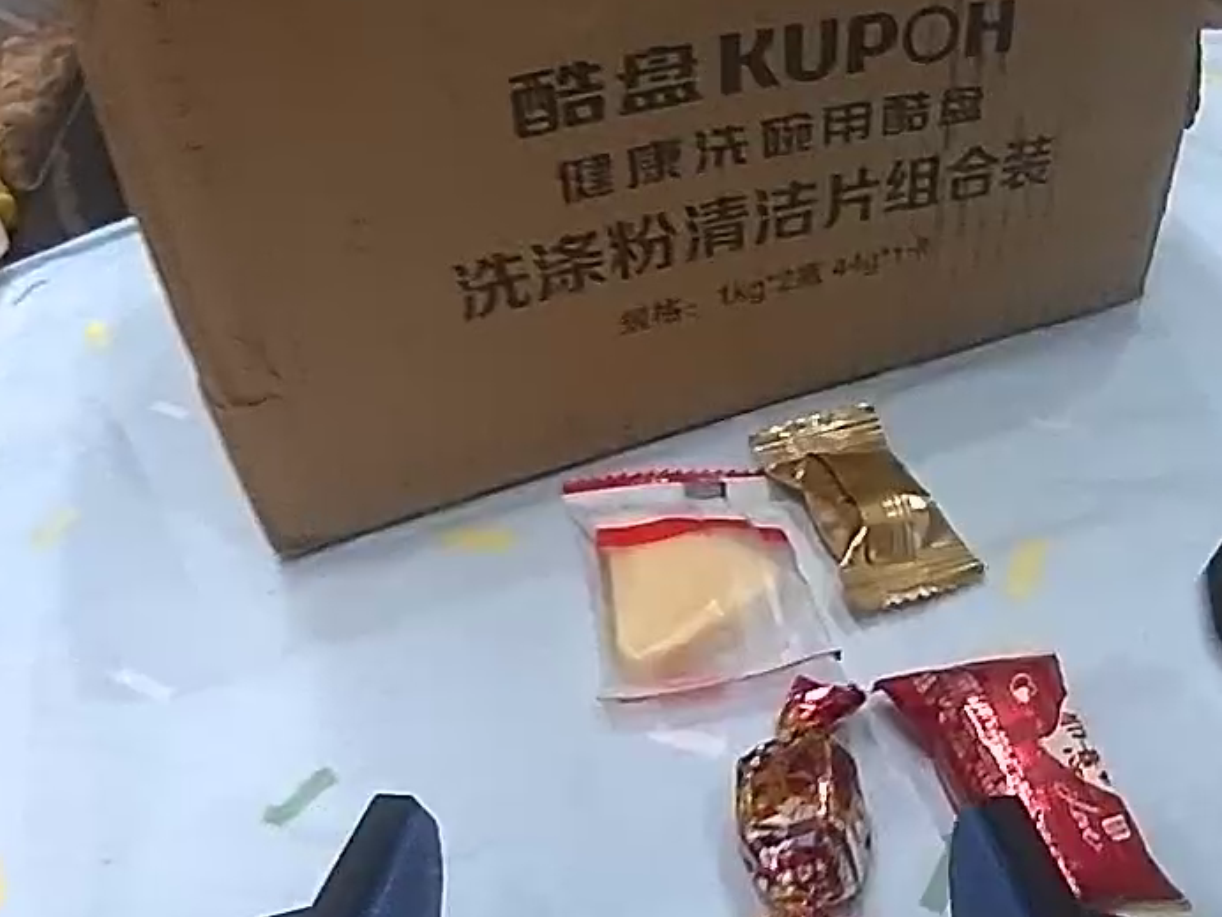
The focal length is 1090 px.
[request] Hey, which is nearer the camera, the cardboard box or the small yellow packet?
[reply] The cardboard box.
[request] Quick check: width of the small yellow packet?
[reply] Approximately 2.2 centimetres.
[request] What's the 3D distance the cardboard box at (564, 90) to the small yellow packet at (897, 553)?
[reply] Approximately 10.5 centimetres.
